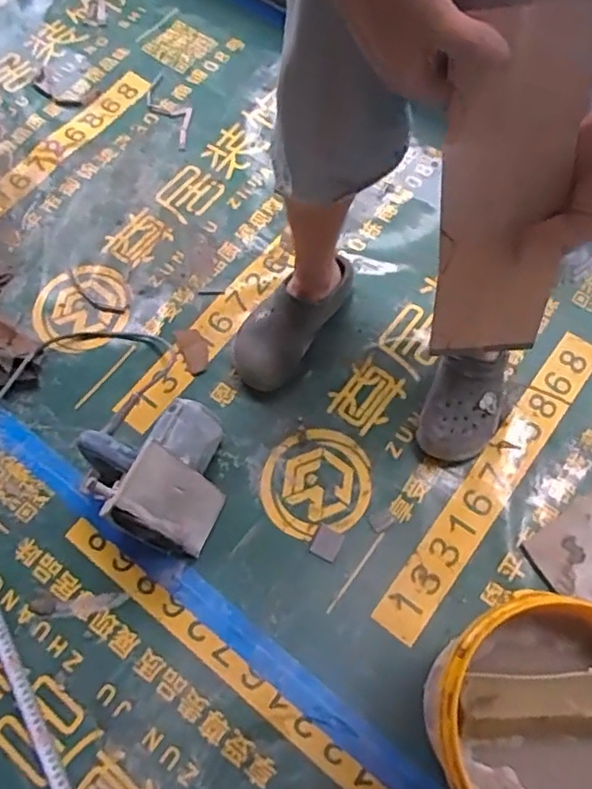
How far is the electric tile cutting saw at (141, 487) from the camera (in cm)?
87.0
